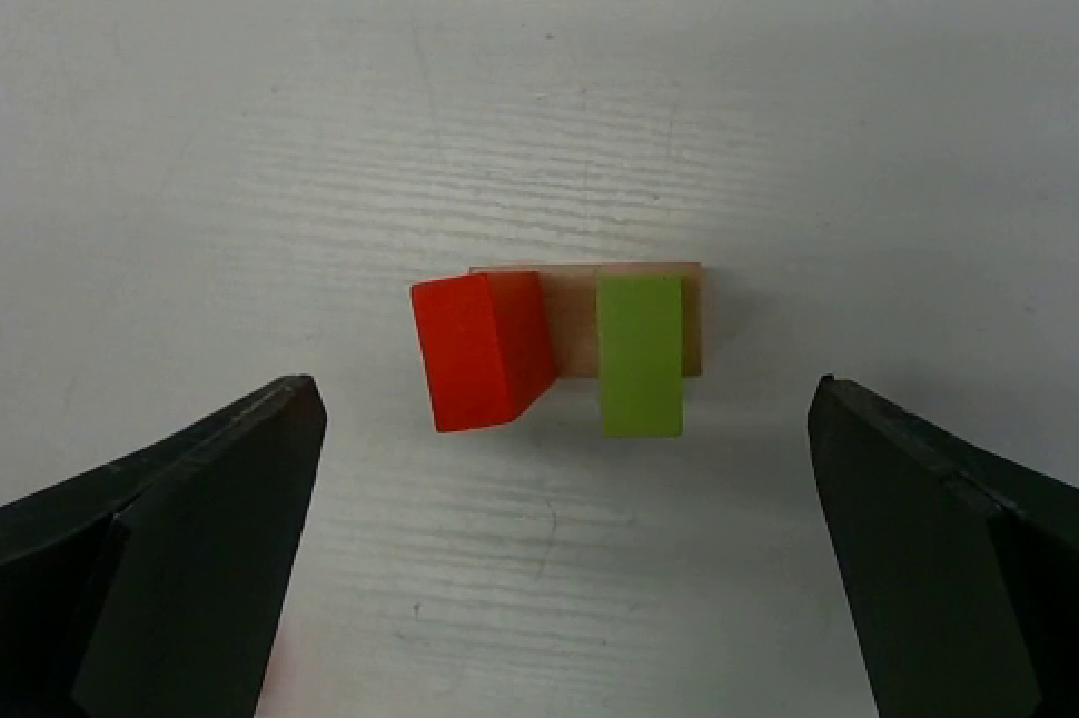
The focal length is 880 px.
What's the range from the camera to the small lime-green wooden block seen at (639, 307)? -> 0.136 m
How wide is the small lime-green wooden block seen at (639, 307), for grasping purposes? -> 0.012 m
I need the length of the small lime-green wooden block seen at (639, 307). -> 0.025 m
